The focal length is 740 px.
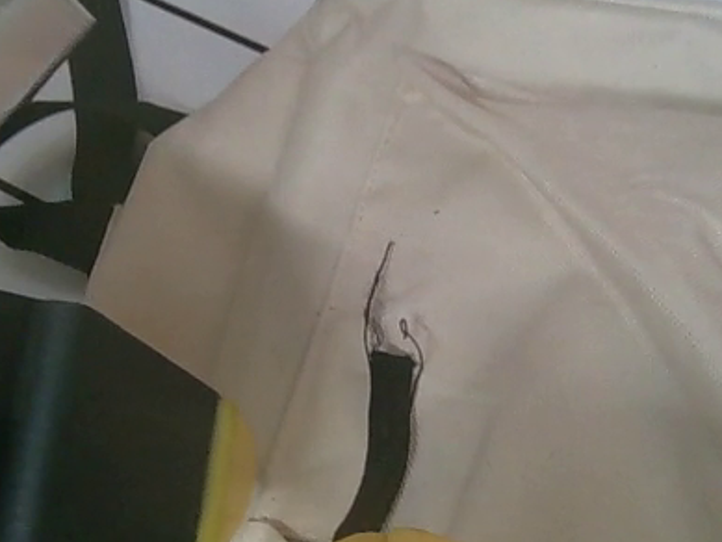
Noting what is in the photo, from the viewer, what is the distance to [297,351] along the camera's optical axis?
0.714 ft

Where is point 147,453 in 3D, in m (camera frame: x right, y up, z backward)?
(-0.037, -0.031, -0.125)

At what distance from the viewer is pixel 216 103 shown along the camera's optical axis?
258 mm

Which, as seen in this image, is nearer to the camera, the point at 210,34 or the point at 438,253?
the point at 438,253

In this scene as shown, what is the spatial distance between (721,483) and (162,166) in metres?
0.198

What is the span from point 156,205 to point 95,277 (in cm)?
3.1

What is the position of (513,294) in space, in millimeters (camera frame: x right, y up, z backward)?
(47, -7, -227)

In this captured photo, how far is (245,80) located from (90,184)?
0.069 m

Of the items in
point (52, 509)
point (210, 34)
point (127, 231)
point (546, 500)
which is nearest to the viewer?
point (52, 509)

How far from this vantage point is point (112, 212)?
25.5 centimetres

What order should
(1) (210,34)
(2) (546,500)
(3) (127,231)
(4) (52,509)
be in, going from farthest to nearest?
(1) (210,34) > (3) (127,231) > (2) (546,500) > (4) (52,509)

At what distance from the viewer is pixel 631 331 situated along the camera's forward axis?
0.221 meters

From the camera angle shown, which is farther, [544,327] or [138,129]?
[138,129]

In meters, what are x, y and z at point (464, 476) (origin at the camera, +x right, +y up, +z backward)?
(0.030, -0.059, -0.206)

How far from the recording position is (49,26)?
0.149m

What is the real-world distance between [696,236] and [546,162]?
54 mm

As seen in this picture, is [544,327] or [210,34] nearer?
[544,327]

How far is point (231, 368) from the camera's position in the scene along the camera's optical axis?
215mm

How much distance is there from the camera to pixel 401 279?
0.229 metres

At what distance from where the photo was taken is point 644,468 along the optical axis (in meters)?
0.206

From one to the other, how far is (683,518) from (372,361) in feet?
0.323

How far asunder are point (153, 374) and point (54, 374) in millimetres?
18

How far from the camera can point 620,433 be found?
210 millimetres
